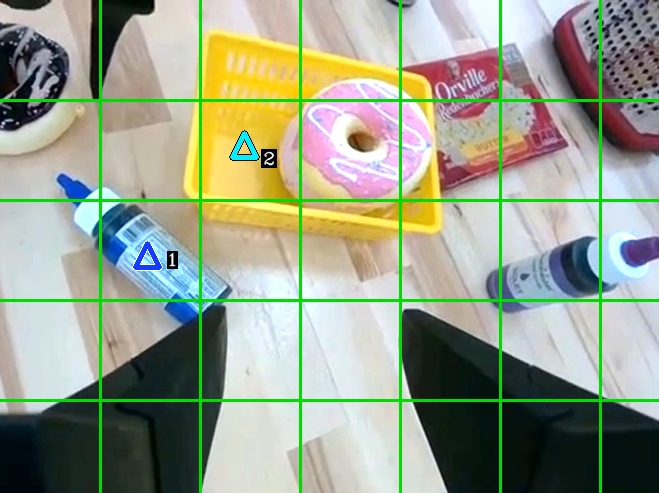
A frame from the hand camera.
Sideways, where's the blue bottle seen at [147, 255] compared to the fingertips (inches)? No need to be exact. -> 3 to the left
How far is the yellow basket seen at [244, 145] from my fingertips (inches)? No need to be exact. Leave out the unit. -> 9
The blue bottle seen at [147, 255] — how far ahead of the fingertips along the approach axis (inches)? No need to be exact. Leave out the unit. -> 5
